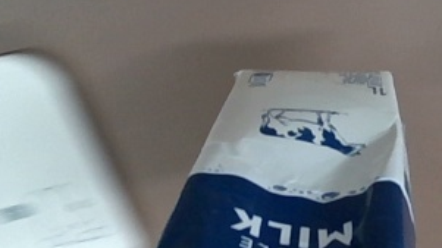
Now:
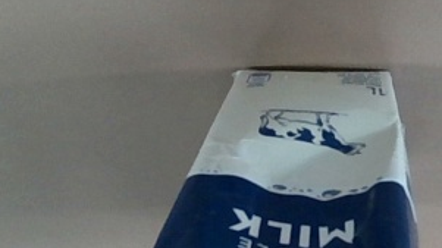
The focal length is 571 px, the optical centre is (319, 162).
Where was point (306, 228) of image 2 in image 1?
moved
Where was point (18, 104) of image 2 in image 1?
[441, 39]
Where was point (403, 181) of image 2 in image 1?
moved
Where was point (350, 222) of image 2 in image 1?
moved
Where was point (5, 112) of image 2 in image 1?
[430, 47]
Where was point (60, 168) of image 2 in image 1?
out of view
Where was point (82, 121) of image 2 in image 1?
out of view
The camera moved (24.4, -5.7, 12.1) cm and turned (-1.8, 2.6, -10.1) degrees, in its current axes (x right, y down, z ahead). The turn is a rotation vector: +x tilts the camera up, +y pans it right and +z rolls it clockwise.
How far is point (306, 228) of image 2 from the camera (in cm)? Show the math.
In image 1: it moved, so can't triangulate
Depth ≈ 16.5 cm
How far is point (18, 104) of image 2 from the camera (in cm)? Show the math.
In image 1: (441, 39)
Lens distortion: small
With the camera's turn undone = (441, 39) rotated by (1.8, -2.6, 10.1) degrees = (436, 42)
Disparity in x = 436 − 18 = 418 px
Pixels from centre = 436 − 319 = 117 px
Depth = (focal length × move right − pixels from centre × move ahead) / disparity = (571 × 24.4 − 117 × 12.1) / 418 = (13932.4 − 1415.7) / 418 = 12516.7 / 418 = 29.9 cm
